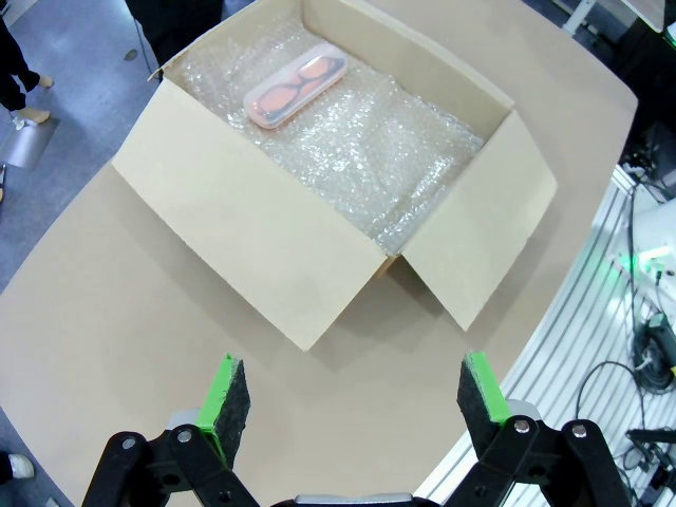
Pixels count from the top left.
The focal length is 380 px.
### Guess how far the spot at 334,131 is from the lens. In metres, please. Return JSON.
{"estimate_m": 0.486}

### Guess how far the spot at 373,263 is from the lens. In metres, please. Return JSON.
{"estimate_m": 0.356}

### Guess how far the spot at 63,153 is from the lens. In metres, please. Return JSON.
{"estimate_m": 1.425}

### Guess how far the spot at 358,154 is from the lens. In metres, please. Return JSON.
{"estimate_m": 0.481}

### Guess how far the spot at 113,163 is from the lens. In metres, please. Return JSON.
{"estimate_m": 0.422}

